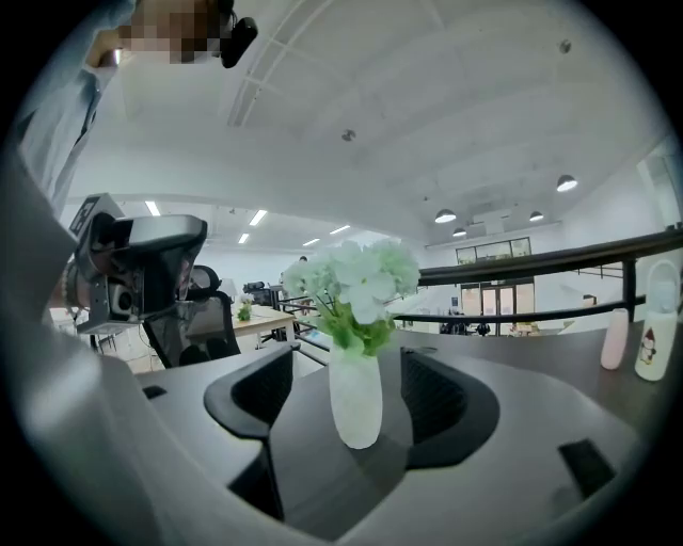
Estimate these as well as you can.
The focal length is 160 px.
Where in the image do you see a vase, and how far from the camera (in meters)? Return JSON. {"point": [354, 399], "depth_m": 0.17}
